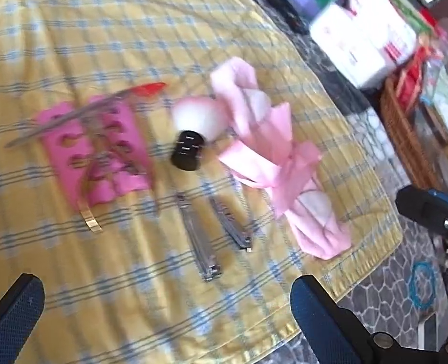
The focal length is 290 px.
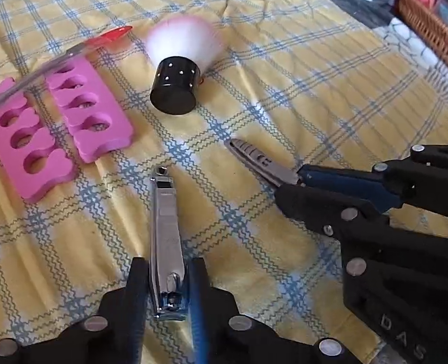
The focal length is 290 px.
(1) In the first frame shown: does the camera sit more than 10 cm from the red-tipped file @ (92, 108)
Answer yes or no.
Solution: yes
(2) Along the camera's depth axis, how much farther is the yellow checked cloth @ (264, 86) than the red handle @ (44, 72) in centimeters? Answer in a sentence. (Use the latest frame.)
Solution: The yellow checked cloth @ (264, 86) is 4.4 cm farther back.
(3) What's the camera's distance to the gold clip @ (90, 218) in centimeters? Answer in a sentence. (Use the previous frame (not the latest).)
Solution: That's 19.3 cm.
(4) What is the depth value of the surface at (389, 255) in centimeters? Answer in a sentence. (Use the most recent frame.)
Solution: It's 8.4 cm away.
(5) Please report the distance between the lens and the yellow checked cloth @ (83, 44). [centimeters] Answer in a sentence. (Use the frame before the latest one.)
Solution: The camera is 26.3 cm from the yellow checked cloth @ (83, 44).
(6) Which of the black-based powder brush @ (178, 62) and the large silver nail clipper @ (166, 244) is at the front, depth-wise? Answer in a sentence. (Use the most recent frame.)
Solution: The large silver nail clipper is nearer the lens.
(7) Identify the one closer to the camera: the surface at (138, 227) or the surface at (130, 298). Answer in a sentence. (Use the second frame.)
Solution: The closer one is the surface at (130, 298).
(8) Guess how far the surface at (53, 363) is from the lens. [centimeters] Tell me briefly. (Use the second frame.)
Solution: Roughly 5.1 cm.
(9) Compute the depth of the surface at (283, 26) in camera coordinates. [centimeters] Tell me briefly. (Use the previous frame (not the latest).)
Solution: 51.4 cm, roughly.
